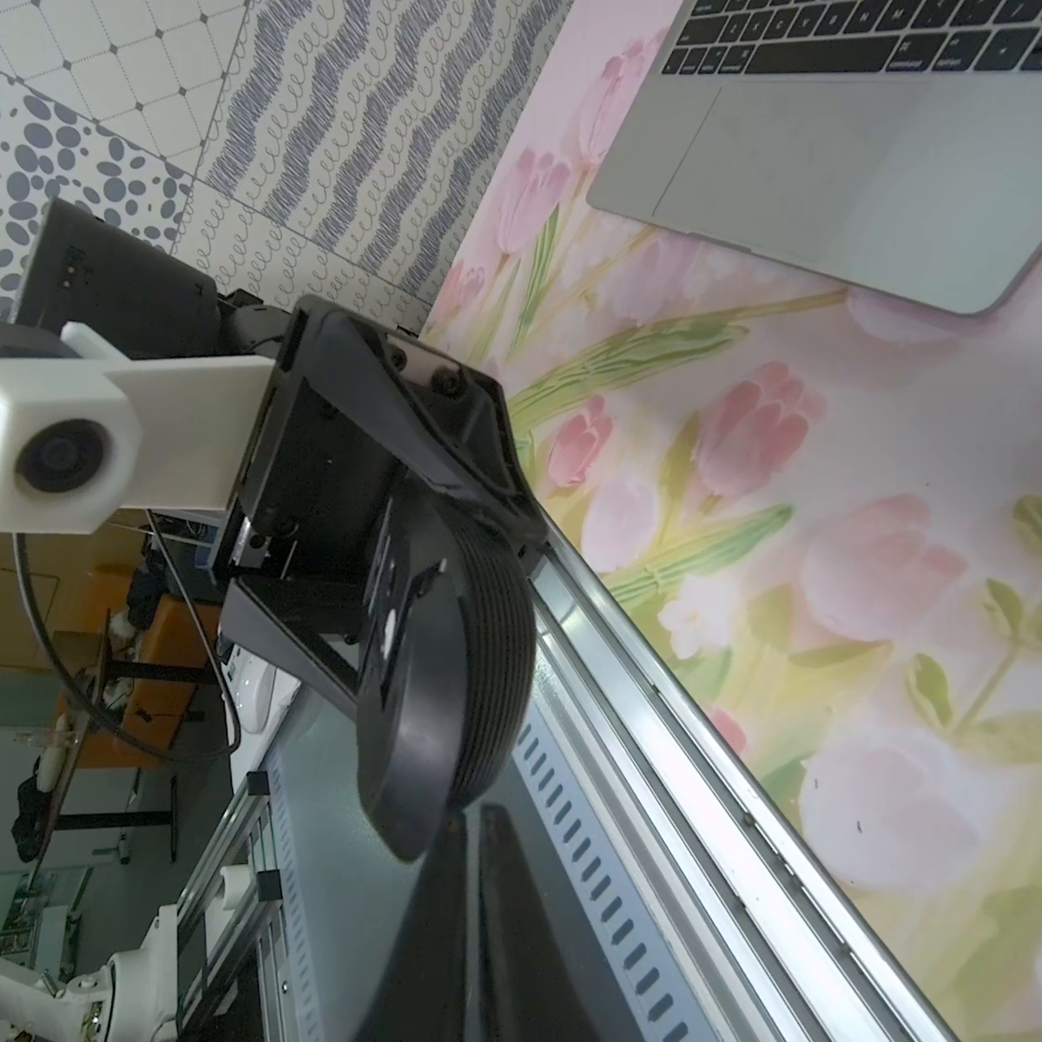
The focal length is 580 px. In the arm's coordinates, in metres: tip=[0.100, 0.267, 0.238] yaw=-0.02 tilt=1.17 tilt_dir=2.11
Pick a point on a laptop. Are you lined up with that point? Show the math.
Laptop: pixel (883, 142)
Going straight down, the gripper lands at: (935, 821)
Offset right in the image ≈ 0.062 m, after correcting for the viewing angle (in raw pixels, the point is left of the landing spot)
Offset up in the image ≈ 0.284 m
Image right, in the arm's axes = (cos(yaw), sin(yaw)) = (cos(-0.02), sin(-0.02)) = (1.000, -0.020)
Image up, in the arm's axes = (-sin(yaw), cos(yaw)) = (0.020, 1.000)
Move = offset right × image right + offset up × image up = 0.062 × (1.000, -0.020) + 0.284 × (0.020, 1.000) = (0.068, 0.283) m
New position = tip + move = (0.100, 0.267) + (0.068, 0.283) = (0.168, 0.550) m
Distance to move = √(0.068² + 0.283²) = 0.291 m
Lined up (within 0.02 m)? 0.291 ≥ 0.02, so no
